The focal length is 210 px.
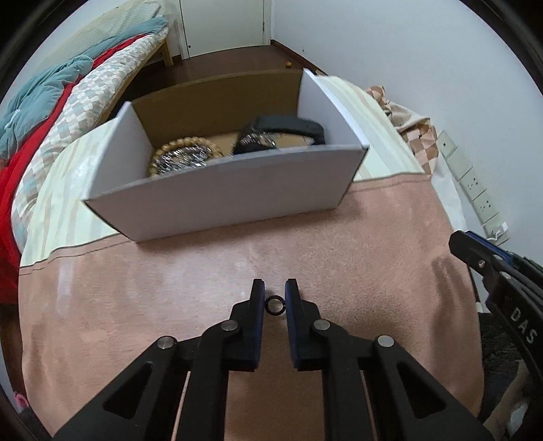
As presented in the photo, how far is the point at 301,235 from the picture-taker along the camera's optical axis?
0.512 ft

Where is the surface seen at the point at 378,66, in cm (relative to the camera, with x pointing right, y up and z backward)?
(47.8, 74.2, -62.9)

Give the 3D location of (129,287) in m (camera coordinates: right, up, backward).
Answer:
(-0.114, -0.045, -0.132)

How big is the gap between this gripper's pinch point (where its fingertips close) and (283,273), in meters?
0.015

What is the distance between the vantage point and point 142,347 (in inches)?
4.45

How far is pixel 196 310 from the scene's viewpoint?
130 mm

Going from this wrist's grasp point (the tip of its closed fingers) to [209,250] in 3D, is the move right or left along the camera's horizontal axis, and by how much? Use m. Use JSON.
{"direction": "left", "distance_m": 0.047}

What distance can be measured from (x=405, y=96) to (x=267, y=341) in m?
0.943

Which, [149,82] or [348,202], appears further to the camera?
[149,82]

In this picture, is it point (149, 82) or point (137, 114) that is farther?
point (149, 82)

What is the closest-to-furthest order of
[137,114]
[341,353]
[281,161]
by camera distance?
1. [341,353]
2. [281,161]
3. [137,114]

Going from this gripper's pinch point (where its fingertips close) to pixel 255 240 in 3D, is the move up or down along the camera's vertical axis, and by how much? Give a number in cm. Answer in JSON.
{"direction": "up", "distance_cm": 2.8}

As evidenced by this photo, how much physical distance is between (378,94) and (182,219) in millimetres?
712

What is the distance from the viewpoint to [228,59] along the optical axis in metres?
1.315

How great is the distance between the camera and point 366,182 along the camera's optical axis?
0.595 feet

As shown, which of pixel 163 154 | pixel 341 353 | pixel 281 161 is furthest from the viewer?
pixel 163 154

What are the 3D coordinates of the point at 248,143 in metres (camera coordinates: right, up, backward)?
(-0.019, 0.067, -0.149)

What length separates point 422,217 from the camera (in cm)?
16.7

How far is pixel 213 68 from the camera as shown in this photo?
48.07 inches

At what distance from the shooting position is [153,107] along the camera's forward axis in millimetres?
149

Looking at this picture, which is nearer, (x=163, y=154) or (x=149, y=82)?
(x=163, y=154)

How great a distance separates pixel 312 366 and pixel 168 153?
0.216 m

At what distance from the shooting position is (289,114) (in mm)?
197

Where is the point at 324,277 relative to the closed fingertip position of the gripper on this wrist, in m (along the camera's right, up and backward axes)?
(0.037, 0.001, -0.012)

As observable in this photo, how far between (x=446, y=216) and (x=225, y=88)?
0.263 metres

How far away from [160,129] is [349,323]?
0.244 meters

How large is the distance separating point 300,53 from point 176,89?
65.71 inches
